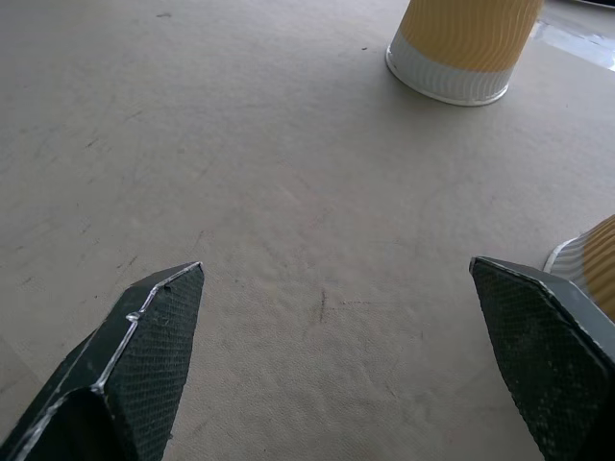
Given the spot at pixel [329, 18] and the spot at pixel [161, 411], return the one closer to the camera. the spot at pixel [161, 411]
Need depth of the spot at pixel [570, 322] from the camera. 6 cm
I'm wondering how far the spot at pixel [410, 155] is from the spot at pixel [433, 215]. 3 cm
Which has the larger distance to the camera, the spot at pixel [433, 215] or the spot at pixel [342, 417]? the spot at pixel [433, 215]
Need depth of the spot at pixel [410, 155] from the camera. 17 cm
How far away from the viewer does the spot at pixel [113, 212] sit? 14 cm
